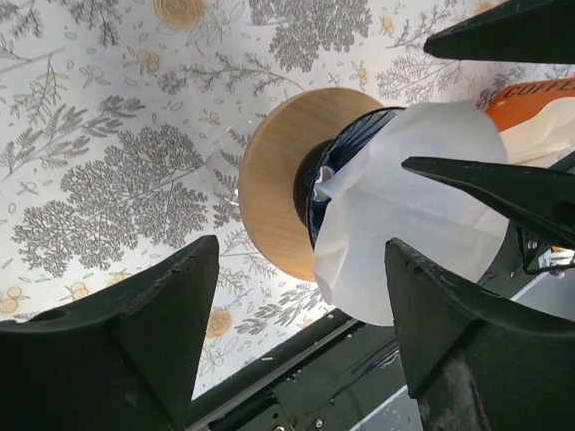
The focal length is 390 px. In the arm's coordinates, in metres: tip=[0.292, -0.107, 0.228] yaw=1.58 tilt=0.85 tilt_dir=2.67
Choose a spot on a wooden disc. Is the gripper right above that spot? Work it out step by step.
Wooden disc: pixel (313, 116)
Where the gripper would land: (235, 212)
Offset right in the image ≈ 0.043 m
Offset up in the image ≈ 0.053 m
Image right, in the arm's axes = (cos(yaw), sin(yaw)) = (cos(1.58), sin(1.58)) = (-0.009, 1.000)
Image up, in the arm's axes = (-sin(yaw), cos(yaw)) = (-1.000, -0.009)
Move = offset right × image right + offset up × image up = 0.043 × (-0.009, 1.000) + 0.053 × (-1.000, -0.009) = (-0.053, 0.043) m
Target = tip + move = (0.292, -0.107) + (-0.053, 0.043) = (0.239, -0.064) m
Distance to move = √((-0.053)² + 0.043²) = 0.068 m
Lined up (within 0.02 m)? 0.068 ≥ 0.02, so no
